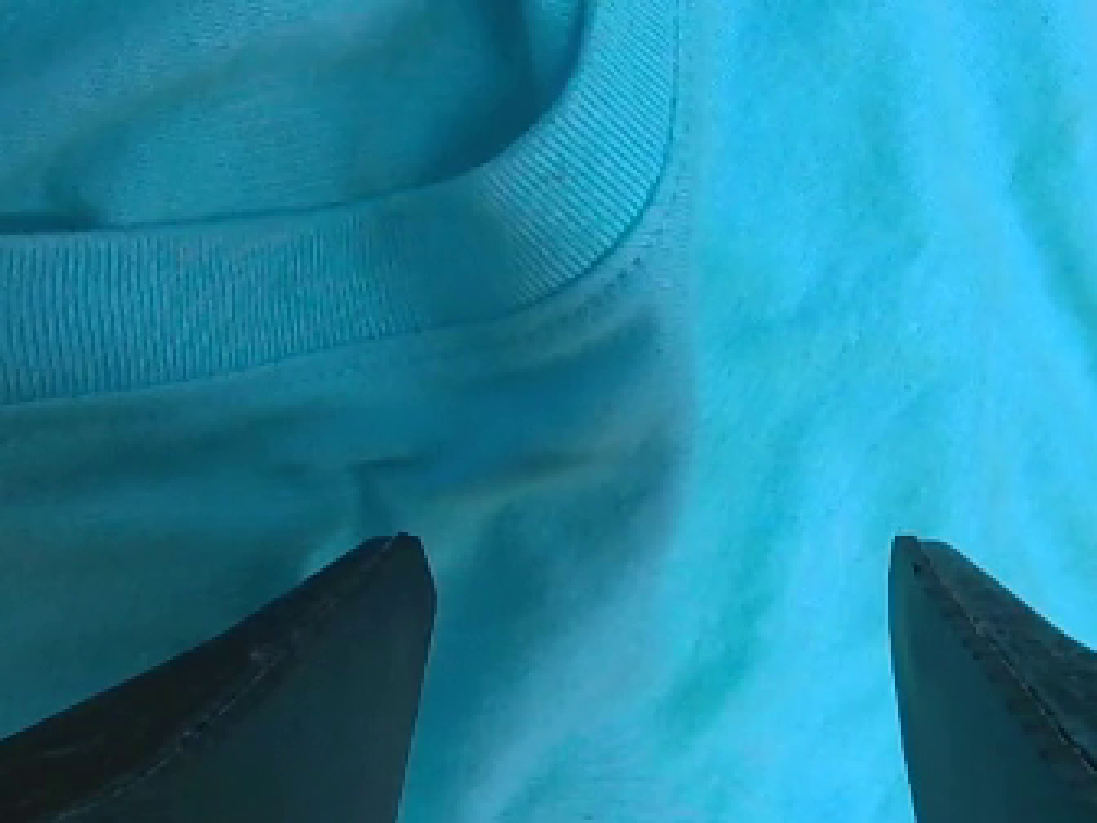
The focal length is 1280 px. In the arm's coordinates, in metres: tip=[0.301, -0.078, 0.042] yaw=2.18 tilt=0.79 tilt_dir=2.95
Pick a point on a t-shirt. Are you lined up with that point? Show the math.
T-shirt: at (651, 112)
Spot straight below the gripper: (583, 512)
Offset right in the picture: about 0.005 m
Offset up in the picture: about 0.050 m
Picture right, in the arm's axes = (cos(yaw), sin(yaw)) = (cos(2.18), sin(2.18)) = (-0.572, 0.820)
Picture up, in the arm's axes = (-sin(yaw), cos(yaw)) = (-0.820, -0.572)
Move = offset right * picture right + offset up * picture up = 0.005 * (-0.572, 0.820) + 0.050 * (-0.820, -0.572) = (-0.044, -0.025) m
Target = tip + move = (0.301, -0.078) + (-0.044, -0.025) = (0.257, -0.103) m
Length of the move = sqrt((-0.044)^2 + (-0.025)^2) = 0.051 m
Lined up (within 0.02 m)? 0.051 >= 0.02, so no
